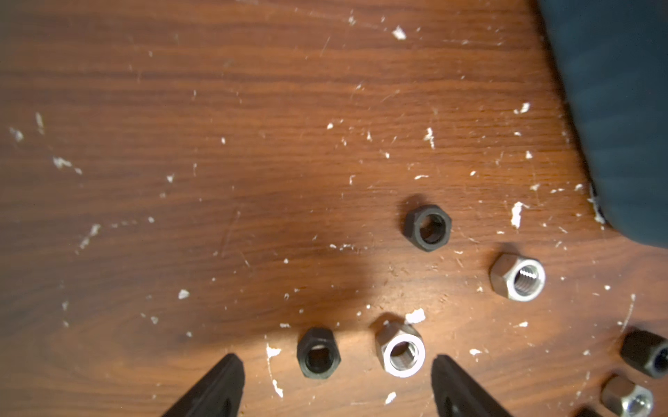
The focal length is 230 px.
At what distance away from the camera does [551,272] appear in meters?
0.146

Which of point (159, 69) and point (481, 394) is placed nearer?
point (481, 394)

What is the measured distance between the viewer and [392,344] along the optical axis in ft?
0.401

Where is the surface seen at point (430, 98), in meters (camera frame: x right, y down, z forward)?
(0.050, -0.063, 0.123)

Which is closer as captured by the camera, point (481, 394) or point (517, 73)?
point (481, 394)

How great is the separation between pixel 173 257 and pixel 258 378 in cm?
7.3

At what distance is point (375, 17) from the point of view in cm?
11.4

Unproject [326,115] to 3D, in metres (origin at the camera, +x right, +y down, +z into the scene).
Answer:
(-0.004, -0.051, 0.116)

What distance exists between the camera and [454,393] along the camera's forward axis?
73 millimetres

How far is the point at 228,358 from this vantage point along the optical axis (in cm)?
8.8

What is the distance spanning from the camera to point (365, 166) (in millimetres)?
121

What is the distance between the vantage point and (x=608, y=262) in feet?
0.498

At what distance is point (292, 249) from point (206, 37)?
3.87 inches

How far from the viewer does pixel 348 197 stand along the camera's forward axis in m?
0.122

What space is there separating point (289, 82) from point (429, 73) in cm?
7.2

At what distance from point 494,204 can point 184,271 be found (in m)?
0.169
